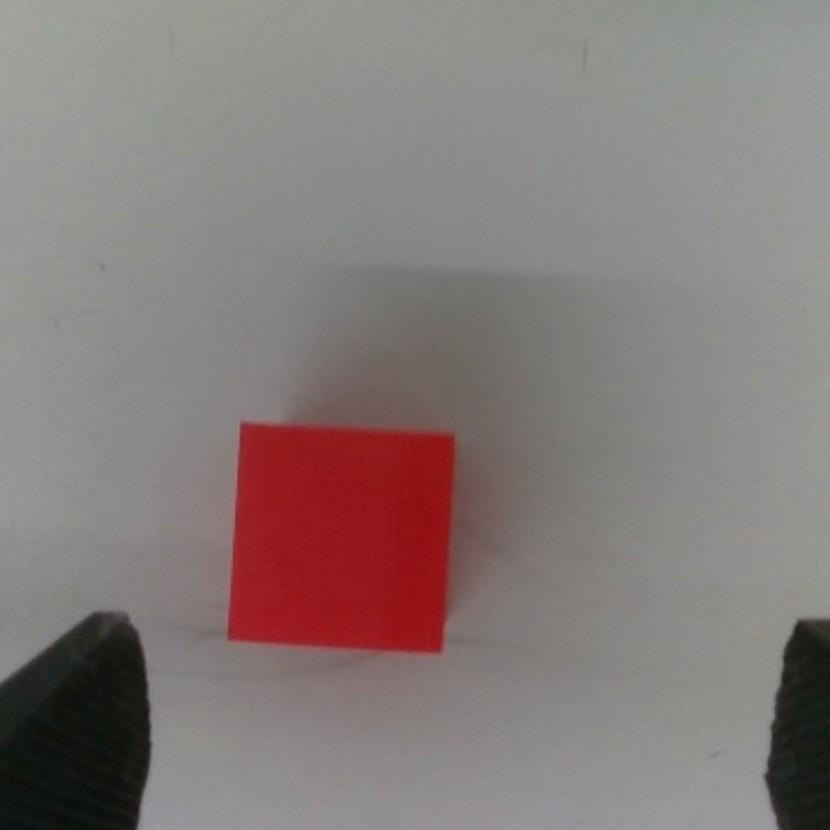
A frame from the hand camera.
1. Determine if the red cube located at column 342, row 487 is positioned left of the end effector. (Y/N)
Y.
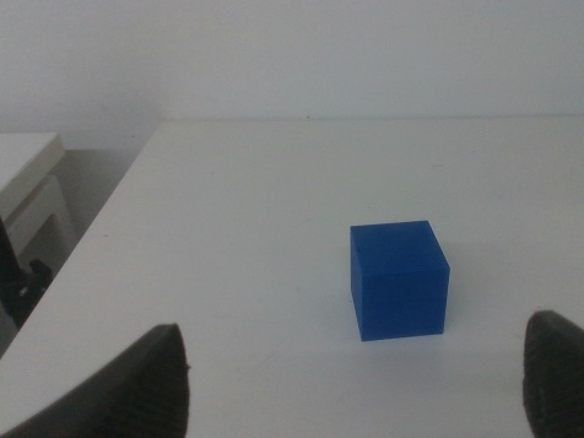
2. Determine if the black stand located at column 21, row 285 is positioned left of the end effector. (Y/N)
Y.
